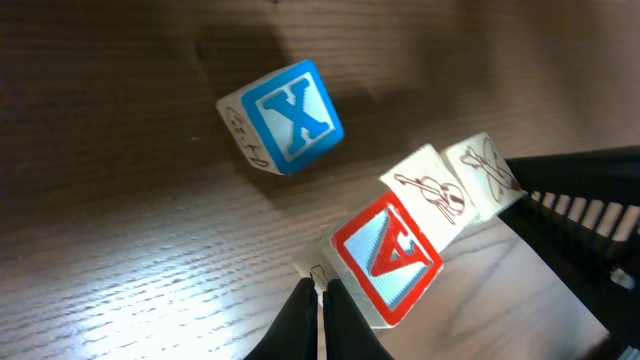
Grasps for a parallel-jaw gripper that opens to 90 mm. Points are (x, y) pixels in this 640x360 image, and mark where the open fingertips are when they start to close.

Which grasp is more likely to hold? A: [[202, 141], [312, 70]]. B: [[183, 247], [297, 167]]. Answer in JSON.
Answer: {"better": "A", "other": "finger_hits_object"}

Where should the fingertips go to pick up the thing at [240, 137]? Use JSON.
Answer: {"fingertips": [[229, 47], [301, 184]]}

